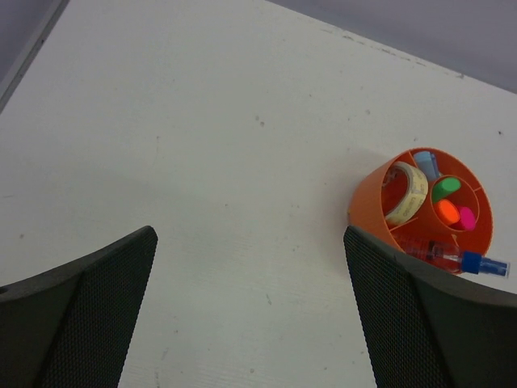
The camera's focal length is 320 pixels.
| remaining TCP advance to the ribbed orange organizer @ 365,210 | 15 cm |
| the ribbed orange organizer @ 365,210 left-right relation to gripper | Right |
